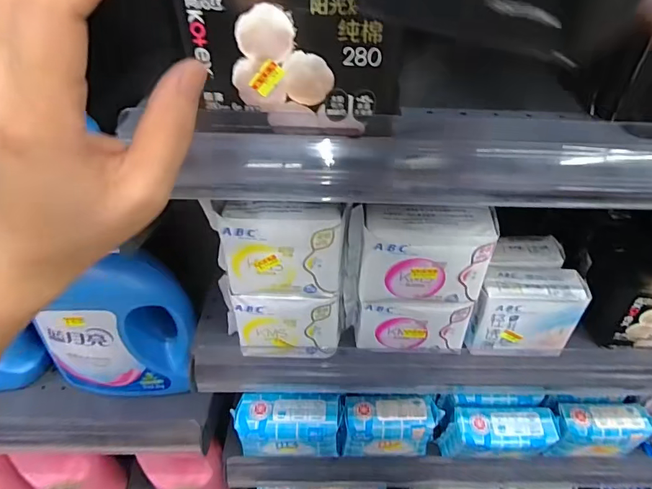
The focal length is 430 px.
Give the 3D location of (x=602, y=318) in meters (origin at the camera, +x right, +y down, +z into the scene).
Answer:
(0.283, 0.075, 0.423)

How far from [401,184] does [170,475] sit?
0.618 metres

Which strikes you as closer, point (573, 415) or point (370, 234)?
point (370, 234)

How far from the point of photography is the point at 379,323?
0.400 meters

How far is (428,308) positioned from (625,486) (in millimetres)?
673

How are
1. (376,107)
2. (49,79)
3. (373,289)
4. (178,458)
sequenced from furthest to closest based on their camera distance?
(178,458), (373,289), (376,107), (49,79)

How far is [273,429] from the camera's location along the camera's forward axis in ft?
1.728

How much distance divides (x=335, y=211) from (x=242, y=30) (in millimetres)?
147

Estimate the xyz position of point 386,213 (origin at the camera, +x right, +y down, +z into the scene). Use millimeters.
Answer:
(49, -25, 343)

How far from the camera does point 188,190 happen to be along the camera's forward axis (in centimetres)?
33.6

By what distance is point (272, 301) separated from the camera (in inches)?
14.95

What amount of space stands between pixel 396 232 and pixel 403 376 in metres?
0.314

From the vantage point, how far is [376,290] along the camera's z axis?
0.367 metres

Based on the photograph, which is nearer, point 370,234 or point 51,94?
point 51,94

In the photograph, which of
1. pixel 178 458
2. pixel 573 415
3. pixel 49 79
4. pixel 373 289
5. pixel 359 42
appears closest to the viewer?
pixel 49 79

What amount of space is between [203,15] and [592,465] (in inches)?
36.94

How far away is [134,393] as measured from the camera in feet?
1.764

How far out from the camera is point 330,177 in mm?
355

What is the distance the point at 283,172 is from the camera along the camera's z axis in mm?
354

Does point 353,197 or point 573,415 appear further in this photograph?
point 573,415

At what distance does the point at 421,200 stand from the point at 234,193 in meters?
0.154

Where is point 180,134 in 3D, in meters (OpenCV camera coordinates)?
(-0.058, -0.044, 0.172)

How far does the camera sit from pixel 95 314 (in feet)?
1.519
